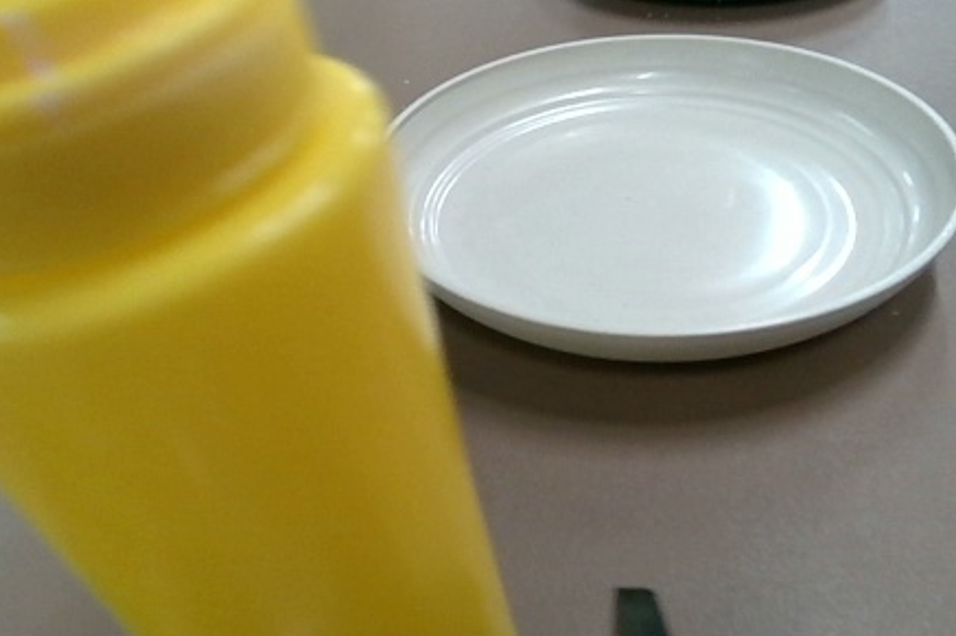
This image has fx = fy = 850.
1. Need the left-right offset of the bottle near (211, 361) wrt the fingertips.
left by 1.5cm
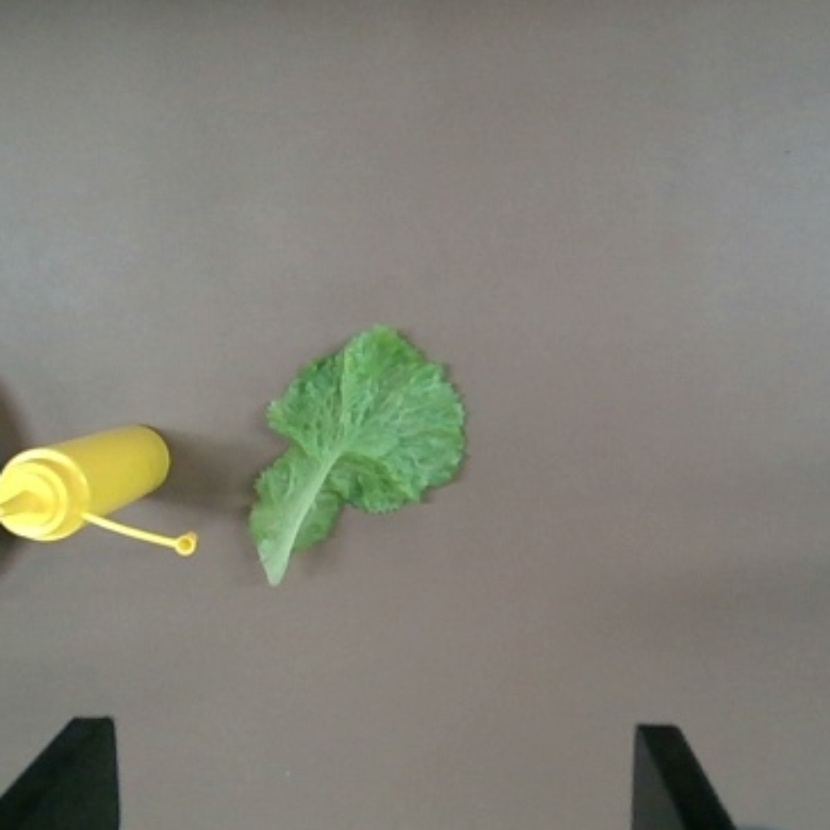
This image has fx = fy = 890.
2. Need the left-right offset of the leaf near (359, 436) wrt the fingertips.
left by 3.8cm
